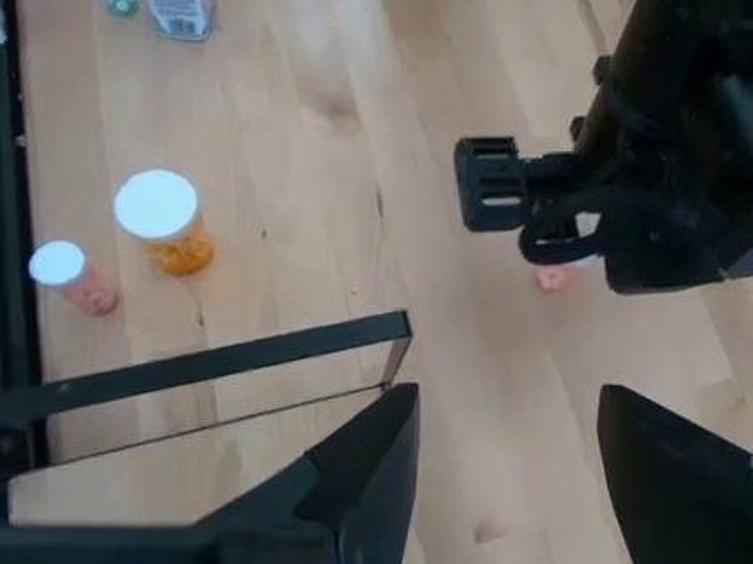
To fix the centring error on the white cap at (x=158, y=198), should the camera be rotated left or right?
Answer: left
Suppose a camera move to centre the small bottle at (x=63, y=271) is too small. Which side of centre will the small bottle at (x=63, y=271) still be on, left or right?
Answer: left
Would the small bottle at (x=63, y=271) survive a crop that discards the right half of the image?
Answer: yes
